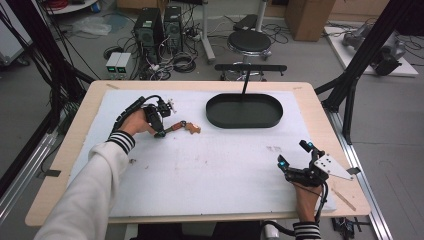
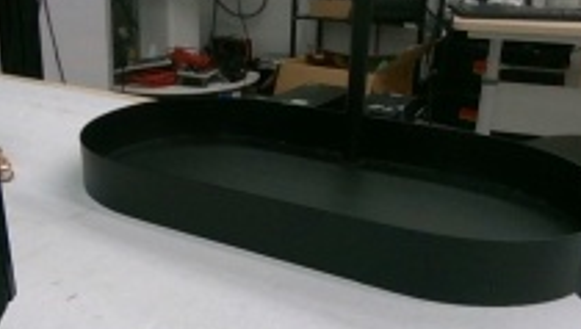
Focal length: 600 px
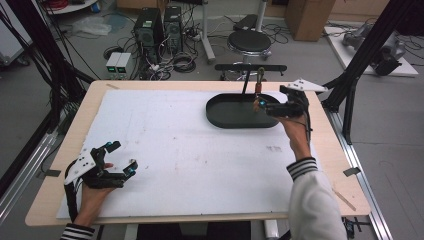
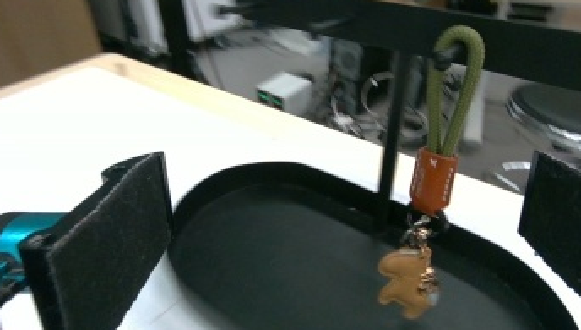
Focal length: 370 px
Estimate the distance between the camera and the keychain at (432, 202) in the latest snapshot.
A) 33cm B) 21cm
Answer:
B
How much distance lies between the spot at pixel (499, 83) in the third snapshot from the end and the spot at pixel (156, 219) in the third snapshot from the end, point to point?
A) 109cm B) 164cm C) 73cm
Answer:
B
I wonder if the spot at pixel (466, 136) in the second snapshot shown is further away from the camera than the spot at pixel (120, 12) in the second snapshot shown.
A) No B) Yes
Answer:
A
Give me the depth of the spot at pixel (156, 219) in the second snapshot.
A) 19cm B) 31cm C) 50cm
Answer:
B
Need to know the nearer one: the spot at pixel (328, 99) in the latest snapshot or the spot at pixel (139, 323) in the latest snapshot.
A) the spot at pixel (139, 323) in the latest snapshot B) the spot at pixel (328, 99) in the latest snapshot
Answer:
A
